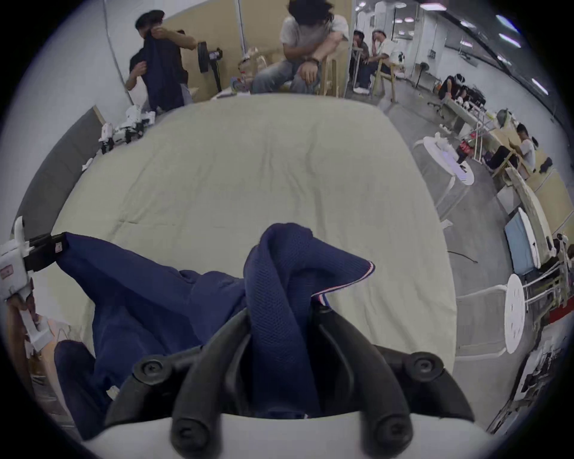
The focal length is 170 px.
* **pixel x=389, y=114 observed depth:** 163.7 cm.
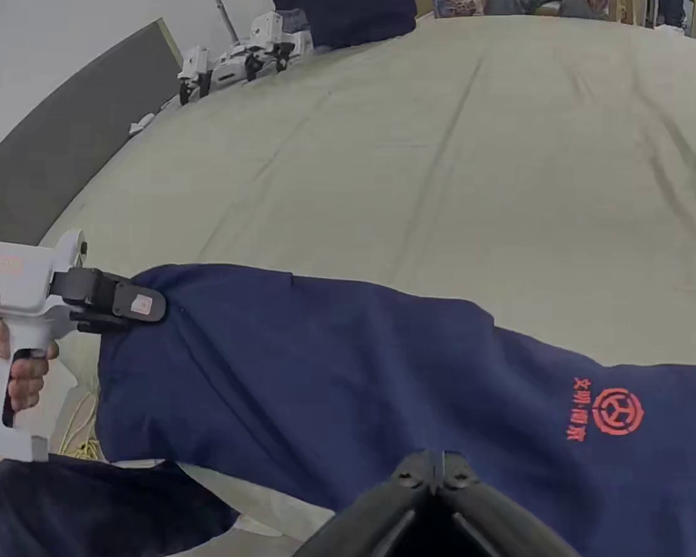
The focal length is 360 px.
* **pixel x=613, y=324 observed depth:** 20.4 cm.
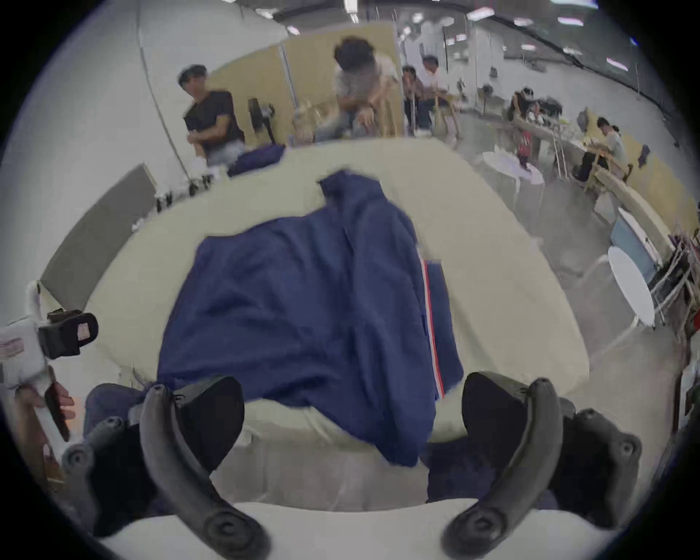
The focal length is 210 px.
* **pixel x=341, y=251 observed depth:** 36.7 cm.
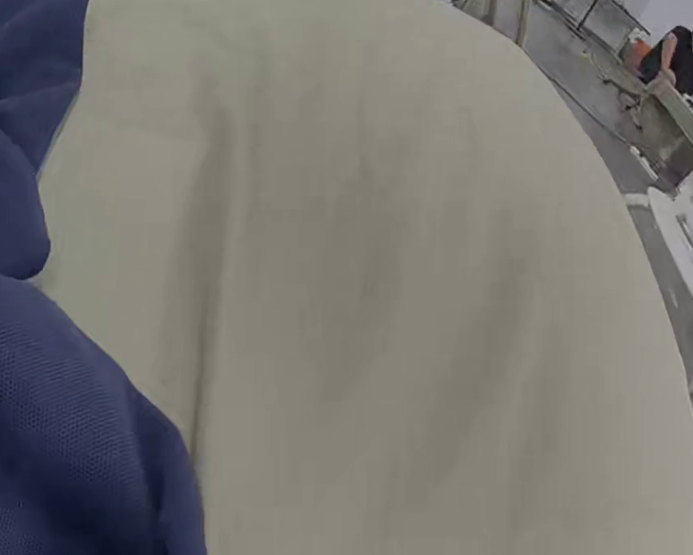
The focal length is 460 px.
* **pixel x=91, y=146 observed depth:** 17.2 cm.
